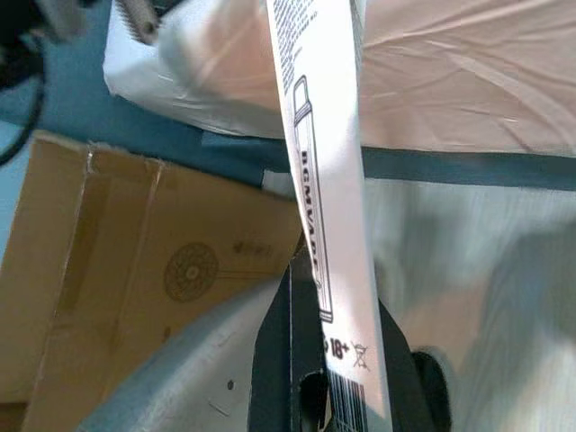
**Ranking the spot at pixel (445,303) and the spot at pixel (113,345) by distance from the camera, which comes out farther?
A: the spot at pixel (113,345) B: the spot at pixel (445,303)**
B

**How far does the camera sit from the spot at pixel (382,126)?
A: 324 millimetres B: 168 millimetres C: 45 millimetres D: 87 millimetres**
A

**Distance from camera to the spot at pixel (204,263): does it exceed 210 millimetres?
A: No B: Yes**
B

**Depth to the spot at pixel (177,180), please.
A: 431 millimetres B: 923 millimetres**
A

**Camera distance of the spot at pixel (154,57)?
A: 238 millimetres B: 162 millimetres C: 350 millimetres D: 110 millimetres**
C

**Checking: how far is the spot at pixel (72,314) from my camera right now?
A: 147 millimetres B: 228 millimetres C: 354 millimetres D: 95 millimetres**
C

